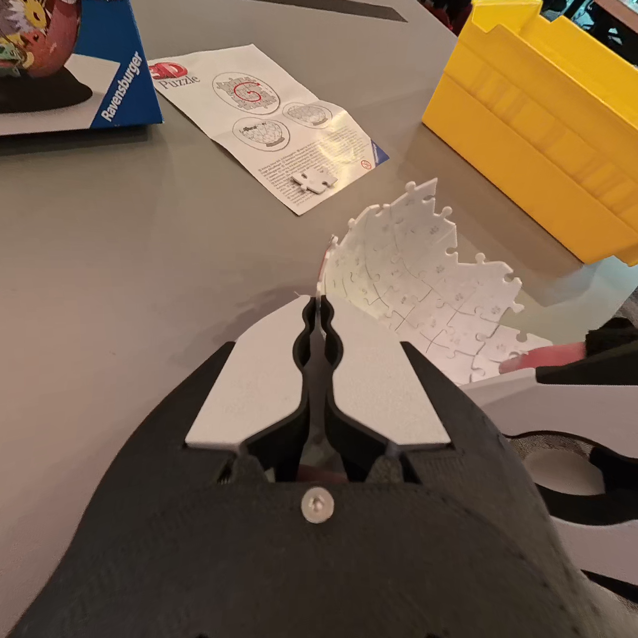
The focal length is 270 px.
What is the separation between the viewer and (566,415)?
9.7 cm

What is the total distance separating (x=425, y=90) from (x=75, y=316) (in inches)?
19.51

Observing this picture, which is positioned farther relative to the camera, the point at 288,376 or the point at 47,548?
the point at 47,548

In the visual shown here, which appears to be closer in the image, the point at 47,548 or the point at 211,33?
the point at 47,548

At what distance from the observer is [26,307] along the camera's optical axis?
139 mm

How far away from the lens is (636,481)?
10.3 cm

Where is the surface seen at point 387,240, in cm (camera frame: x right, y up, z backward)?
(4.3, 4.9, -16.8)

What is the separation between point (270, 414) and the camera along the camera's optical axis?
0.069m

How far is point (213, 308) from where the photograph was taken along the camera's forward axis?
16.7 centimetres

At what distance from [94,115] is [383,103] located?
311 millimetres

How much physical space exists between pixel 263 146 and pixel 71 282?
18.1 cm

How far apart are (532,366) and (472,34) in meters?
0.327

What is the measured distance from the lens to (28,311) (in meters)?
0.138

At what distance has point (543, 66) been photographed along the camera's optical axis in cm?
24.0

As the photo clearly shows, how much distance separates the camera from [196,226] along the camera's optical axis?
0.615 ft

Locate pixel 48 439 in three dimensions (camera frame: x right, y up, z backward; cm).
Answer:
(-12.1, -5.4, -12.0)

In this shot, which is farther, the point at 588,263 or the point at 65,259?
the point at 588,263

